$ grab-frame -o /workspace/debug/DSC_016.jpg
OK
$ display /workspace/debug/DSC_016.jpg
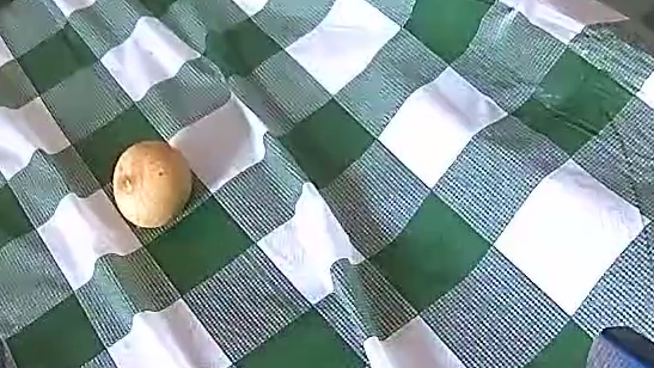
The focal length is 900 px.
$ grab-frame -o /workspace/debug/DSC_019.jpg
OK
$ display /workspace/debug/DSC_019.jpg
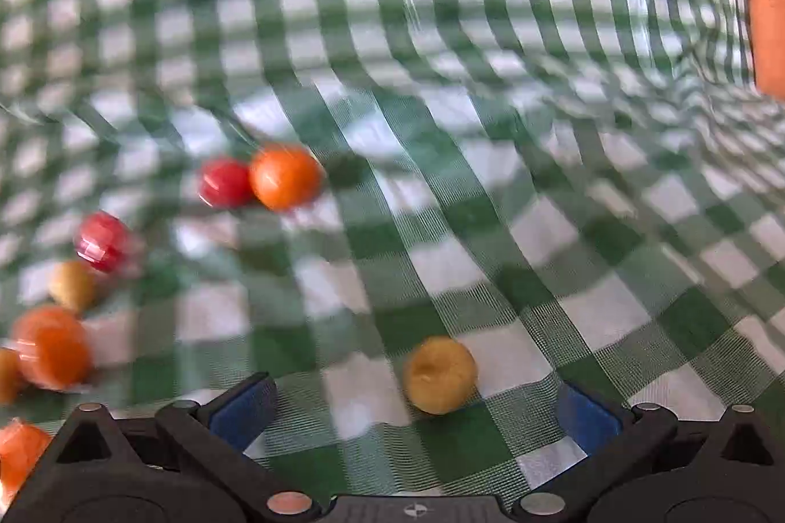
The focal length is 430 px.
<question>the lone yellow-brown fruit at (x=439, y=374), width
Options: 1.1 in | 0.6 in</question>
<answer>1.1 in</answer>
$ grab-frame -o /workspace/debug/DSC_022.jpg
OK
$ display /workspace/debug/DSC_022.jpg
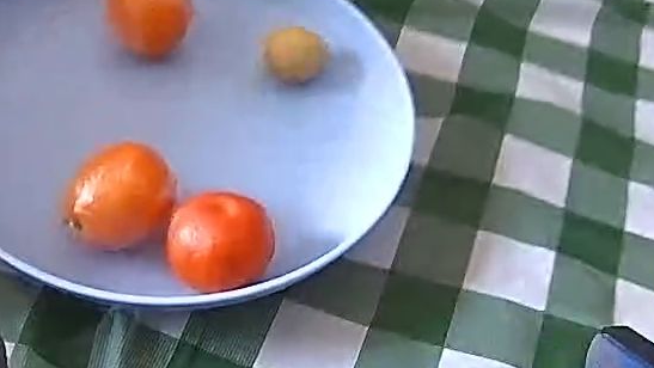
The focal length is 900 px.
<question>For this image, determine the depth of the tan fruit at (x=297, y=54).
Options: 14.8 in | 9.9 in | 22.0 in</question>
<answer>14.8 in</answer>
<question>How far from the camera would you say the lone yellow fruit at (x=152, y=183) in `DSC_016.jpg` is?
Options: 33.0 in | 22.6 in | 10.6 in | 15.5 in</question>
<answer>10.6 in</answer>
